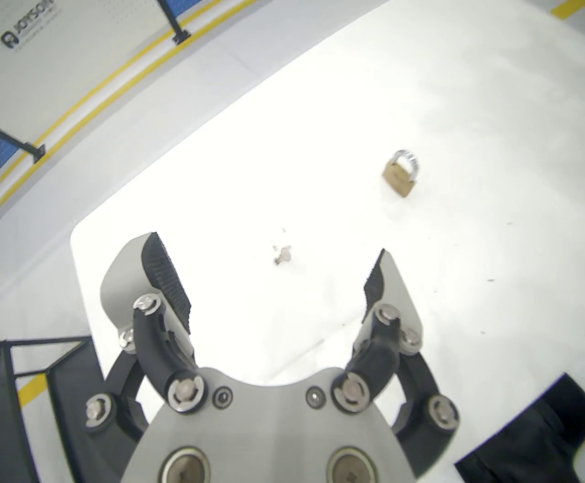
<question>Is the spot at pixel (x=72, y=165) in excess of 300 cm from the lens? Yes or no?</question>
<answer>No</answer>
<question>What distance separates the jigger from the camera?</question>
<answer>The camera can't see the jigger from here.</answer>
<question>How far is the spot at pixel (x=64, y=115) from where the picture was taken?</question>
<answer>The spot at pixel (x=64, y=115) sits about 151.4 cm away.</answer>
<question>Give a pixel on the small key, and its distance along the optical axis in cm.</question>
<answer>(x=283, y=255), 30.0 cm</answer>
